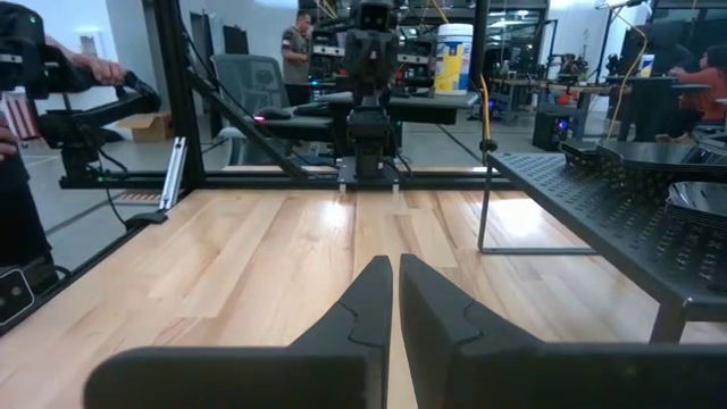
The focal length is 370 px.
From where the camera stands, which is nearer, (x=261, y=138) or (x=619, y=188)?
(x=619, y=188)

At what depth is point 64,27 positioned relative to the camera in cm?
373.4

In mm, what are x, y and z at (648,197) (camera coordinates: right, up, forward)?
(232, 8, 294)

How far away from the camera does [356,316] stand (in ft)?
0.221

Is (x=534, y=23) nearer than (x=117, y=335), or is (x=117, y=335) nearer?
(x=117, y=335)

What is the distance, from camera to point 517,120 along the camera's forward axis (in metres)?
6.009

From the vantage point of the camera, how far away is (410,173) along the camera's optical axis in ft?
2.613

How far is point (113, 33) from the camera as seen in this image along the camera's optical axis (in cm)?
398.9

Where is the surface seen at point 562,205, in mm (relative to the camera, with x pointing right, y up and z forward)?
(166, 1, 301)

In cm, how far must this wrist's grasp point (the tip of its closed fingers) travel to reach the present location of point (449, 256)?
40.8

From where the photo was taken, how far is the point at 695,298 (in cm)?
17.8

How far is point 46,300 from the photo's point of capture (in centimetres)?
39.6

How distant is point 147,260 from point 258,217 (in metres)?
0.185

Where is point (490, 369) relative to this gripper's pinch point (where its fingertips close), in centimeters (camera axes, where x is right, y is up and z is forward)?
(0.7, -0.3, -6.0)

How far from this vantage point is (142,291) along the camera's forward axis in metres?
0.420

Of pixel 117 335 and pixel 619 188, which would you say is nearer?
pixel 619 188

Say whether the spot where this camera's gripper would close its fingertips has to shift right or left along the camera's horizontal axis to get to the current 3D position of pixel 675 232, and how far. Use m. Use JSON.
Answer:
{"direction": "right", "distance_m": 0.204}

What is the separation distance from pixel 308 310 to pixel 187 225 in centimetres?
31.5

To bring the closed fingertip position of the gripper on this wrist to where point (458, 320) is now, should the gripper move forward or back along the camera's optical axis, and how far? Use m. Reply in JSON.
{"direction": "back", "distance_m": 0.043}

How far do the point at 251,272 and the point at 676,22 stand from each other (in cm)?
480.6

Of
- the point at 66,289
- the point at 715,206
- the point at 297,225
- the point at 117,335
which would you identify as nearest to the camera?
the point at 715,206

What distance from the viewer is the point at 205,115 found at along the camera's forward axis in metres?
0.805

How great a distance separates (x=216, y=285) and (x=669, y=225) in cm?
43.1

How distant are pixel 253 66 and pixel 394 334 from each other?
1.876 m

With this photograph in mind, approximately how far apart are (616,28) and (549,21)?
80.1cm

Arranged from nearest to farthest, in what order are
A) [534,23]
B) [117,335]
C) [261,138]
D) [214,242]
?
[117,335]
[214,242]
[261,138]
[534,23]

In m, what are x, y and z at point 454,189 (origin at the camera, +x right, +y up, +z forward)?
(0.196, 0.037, 0.766)
